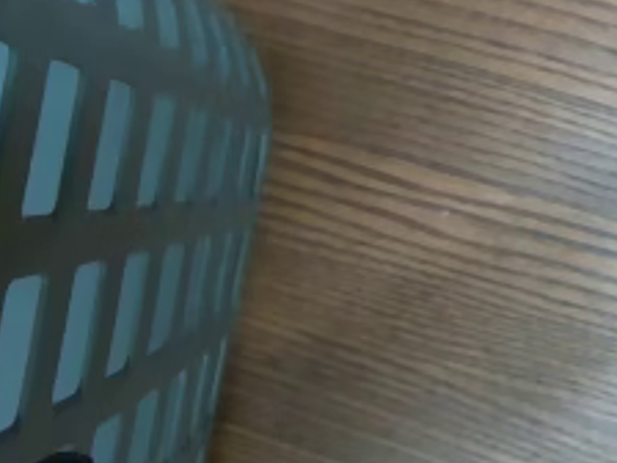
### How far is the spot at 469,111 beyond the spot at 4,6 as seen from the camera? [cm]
18.5 cm.

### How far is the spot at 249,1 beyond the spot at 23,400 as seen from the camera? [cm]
17.6 cm.

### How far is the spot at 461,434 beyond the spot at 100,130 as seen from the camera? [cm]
14.9 cm.

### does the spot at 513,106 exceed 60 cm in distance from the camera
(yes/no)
No.

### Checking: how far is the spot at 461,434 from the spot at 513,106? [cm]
12.3 cm.

